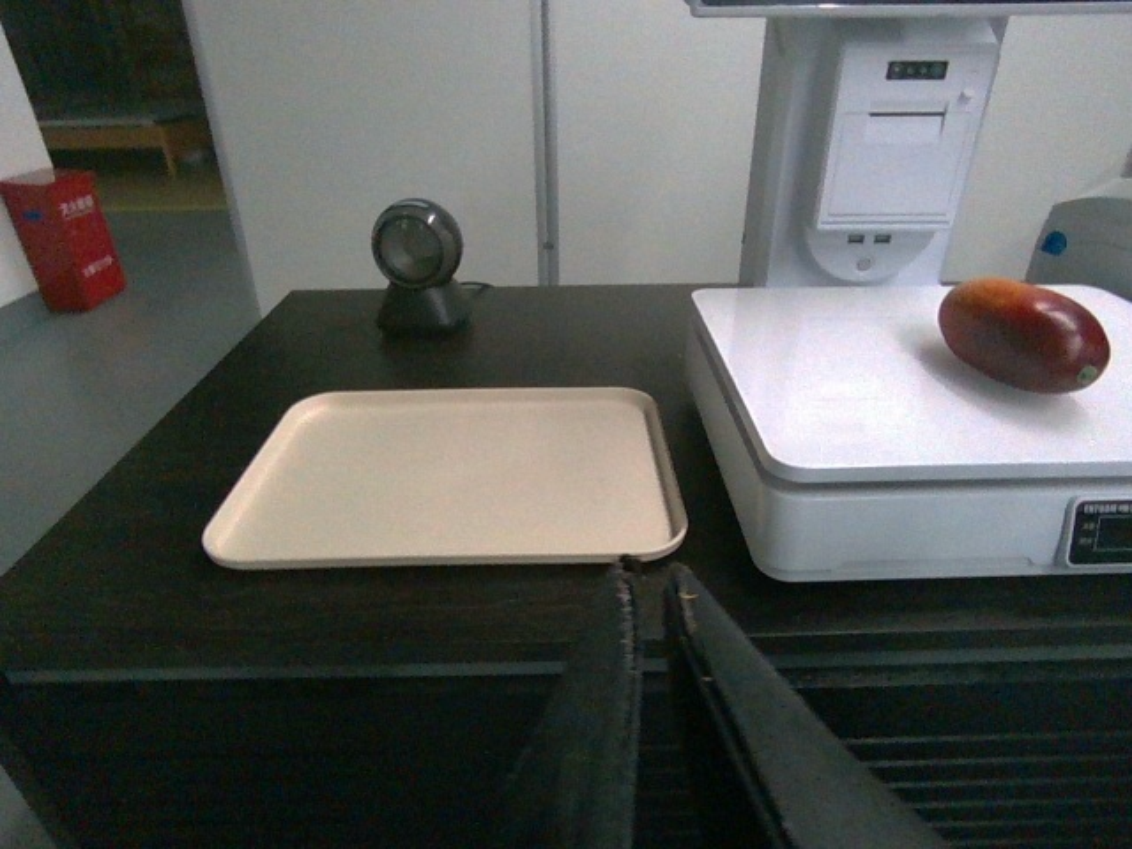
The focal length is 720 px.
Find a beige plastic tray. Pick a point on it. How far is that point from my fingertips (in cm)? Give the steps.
Where the fingertips would meet: pixel (647, 601), depth ~ 10.0 cm
Beige plastic tray: pixel (446, 476), depth ~ 51.1 cm
Forward = object depth - fingertip depth = 51.1 - 10.0 = 41.1 cm
Right of the fingertips ~ -10.8 cm
Down from the fingertips ~ 0.3 cm
Straight-line distance = sqrt(forward**2 + right**2 + down**2) = sqrt(41.1**2 + (-10.8)**2 + 0.3**2) = 42.5 cm
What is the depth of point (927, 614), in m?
0.387
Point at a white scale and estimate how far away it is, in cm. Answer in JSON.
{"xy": [890, 504], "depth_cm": 36.7}
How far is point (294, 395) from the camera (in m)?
0.631
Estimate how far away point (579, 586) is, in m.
0.411
